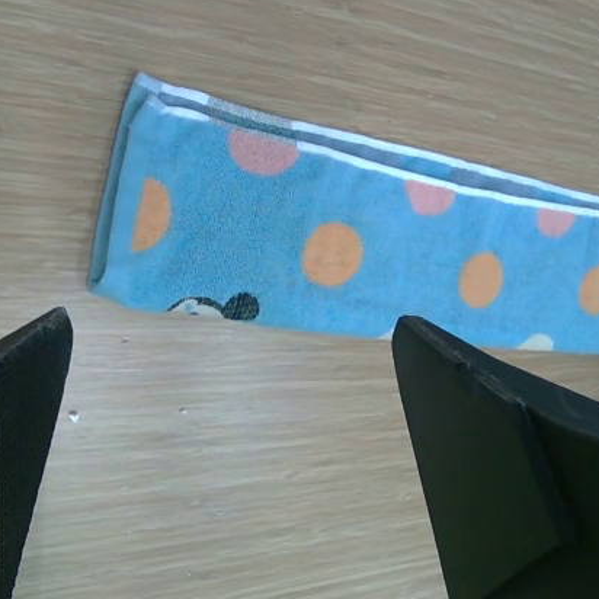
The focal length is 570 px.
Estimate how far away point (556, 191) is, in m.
0.47
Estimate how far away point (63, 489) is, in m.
0.33
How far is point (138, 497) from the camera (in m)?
0.35
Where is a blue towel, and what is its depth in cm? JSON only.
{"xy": [243, 214], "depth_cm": 34.9}
